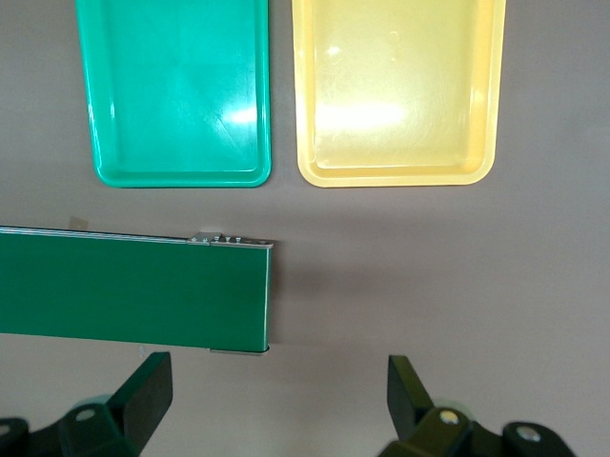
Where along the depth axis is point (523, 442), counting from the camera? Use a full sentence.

Looking through the camera, point (523, 442) is about 0.092 m away.

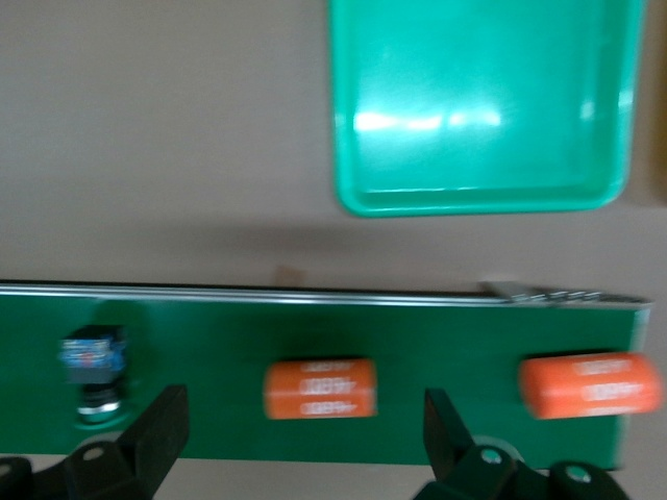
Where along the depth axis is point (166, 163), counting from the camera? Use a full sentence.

Looking through the camera, point (166, 163) is about 0.377 m away.

